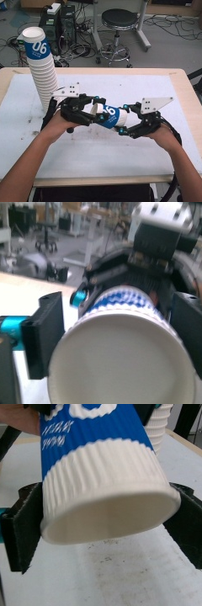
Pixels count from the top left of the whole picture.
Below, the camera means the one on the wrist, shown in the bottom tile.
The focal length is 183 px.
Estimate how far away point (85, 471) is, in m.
0.08
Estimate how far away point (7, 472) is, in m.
0.41
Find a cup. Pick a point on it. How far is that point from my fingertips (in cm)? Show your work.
Where the fingertips would meet: at (103, 518), depth: about 11.2 cm
Cup: at (104, 475), depth: about 7.3 cm
Ahead = object depth - fingertip depth = 7.3 - 11.2 = -3.9 cm
Right of the fingertips: about -0.3 cm
Down from the fingertips: about -2.0 cm
Total distance = sqrt(ahead^2 + right^2 + down^2) = sqrt((-3.9)^2 + (-0.3)^2 + (-2.0)^2) = 4.4 cm
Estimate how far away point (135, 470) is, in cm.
7.5
